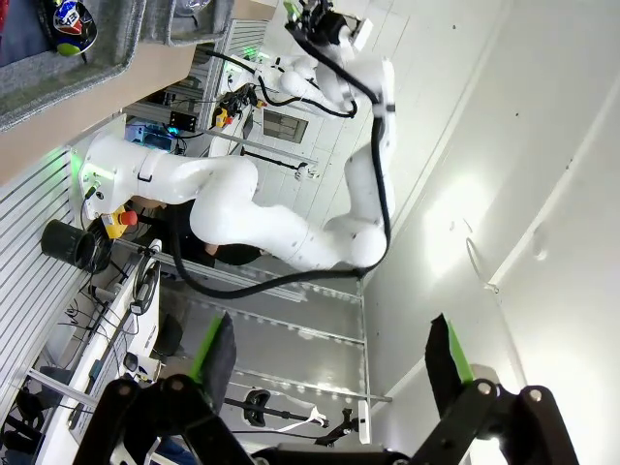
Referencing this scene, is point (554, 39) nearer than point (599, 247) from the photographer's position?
No

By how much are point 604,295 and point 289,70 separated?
1.90m

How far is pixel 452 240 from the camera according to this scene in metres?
2.63

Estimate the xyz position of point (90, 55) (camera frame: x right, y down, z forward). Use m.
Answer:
(-0.283, -0.230, 0.339)

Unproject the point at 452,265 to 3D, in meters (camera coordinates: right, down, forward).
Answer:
(1.048, 0.216, 2.510)

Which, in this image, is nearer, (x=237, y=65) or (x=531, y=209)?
(x=237, y=65)

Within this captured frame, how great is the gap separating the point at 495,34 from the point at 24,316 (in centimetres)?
367.8

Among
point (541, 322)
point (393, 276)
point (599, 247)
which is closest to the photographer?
point (599, 247)

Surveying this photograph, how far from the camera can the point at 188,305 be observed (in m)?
3.16

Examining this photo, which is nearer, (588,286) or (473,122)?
(588,286)

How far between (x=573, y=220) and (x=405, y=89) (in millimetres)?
2044

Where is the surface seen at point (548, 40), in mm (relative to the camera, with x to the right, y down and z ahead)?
(1704, -1430, 1851)

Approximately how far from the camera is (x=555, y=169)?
1.67 metres

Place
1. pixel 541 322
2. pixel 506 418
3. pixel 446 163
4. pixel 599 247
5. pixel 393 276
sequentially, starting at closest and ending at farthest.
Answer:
pixel 506 418, pixel 599 247, pixel 541 322, pixel 446 163, pixel 393 276

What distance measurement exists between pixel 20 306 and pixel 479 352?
2.19 m

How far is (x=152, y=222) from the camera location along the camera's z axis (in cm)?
254.7

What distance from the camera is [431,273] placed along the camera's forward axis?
2802mm

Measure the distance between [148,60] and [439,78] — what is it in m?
2.99

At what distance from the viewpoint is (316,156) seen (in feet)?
11.28

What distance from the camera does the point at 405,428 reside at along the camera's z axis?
2327mm

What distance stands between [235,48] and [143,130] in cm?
102.2

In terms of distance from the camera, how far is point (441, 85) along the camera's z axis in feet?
9.60

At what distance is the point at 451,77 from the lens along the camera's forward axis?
2.86 metres
